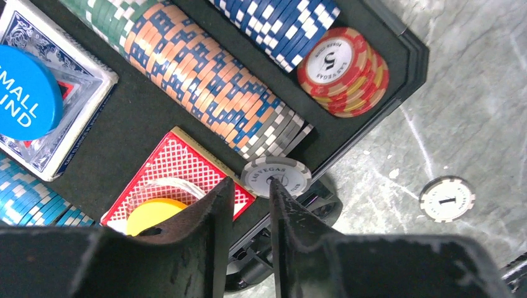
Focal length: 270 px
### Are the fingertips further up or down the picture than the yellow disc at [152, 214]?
Up

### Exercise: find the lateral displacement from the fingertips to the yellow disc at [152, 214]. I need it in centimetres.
left by 5.7

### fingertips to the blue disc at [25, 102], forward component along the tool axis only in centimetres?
2.6

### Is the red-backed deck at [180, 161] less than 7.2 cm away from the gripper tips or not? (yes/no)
Yes

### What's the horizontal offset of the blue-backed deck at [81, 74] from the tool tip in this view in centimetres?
left by 9.3

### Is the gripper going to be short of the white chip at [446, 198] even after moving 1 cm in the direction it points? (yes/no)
Yes

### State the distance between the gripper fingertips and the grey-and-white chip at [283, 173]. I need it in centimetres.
1.8

